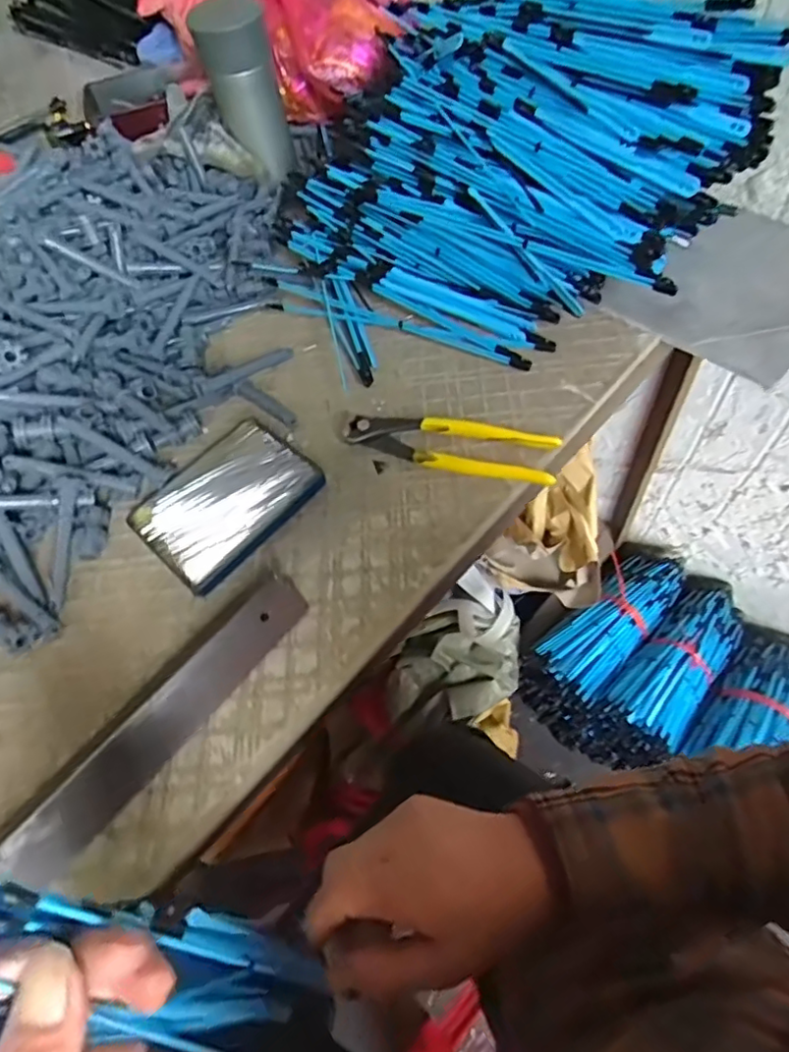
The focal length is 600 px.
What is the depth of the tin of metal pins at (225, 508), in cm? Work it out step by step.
Edge pixels: (161, 561), (288, 441)
Real span across the line of sight ≈ 13.4 cm
Apparent span = sqrt((288 - 161)^2 + (561 - 441)^2) = 175 px
Distance from the camera = focal length * real span / apparent span = 600 * 13.4 / 175 = 45.9 cm
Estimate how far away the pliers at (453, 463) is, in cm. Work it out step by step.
Edge pixels: (347, 443), (555, 475)
Real span across the line of sight ≈ 16.6 cm
Apparent span = sqrt((555 - 347)^2 + (475 - 443)^2) = 210 px
Distance from the camera = focal length * real span / apparent span = 600 * 16.6 / 210 = 47.4 cm
